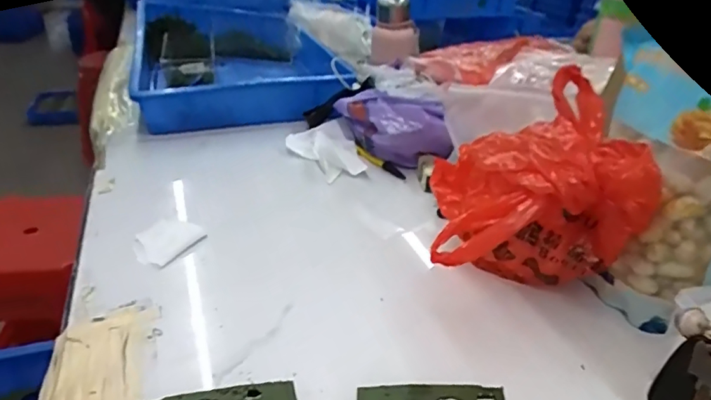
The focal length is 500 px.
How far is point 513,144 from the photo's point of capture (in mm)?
438

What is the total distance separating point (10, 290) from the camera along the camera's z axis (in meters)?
0.865

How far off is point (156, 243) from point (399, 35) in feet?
2.152

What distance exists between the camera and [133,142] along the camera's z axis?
73.8 cm

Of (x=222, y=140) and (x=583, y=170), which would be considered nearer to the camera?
(x=583, y=170)

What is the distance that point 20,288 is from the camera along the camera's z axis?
0.860 m

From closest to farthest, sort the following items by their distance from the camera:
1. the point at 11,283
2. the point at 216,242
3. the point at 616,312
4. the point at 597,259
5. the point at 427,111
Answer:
1. the point at 597,259
2. the point at 616,312
3. the point at 216,242
4. the point at 427,111
5. the point at 11,283

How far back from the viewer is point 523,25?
4.795ft

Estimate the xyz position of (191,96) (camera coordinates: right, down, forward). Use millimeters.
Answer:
(-237, -150, 731)

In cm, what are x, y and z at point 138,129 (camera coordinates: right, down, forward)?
(-33.8, -11.0, 78.7)

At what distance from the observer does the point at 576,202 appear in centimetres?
38.0

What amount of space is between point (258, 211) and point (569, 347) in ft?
1.256

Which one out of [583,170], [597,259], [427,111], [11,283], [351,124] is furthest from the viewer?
[11,283]

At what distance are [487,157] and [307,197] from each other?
10.52 inches

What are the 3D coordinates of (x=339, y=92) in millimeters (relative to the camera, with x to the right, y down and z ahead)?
(-26, -180, 842)

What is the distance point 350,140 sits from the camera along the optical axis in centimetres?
75.2

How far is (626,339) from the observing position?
44.1cm

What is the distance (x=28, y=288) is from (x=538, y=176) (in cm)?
85.6

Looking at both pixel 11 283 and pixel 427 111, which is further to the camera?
pixel 11 283

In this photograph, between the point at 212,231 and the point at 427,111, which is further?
the point at 427,111

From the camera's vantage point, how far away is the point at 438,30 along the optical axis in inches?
49.74

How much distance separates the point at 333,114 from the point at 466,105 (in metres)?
0.290

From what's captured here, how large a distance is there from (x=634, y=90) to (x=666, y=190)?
0.322 ft
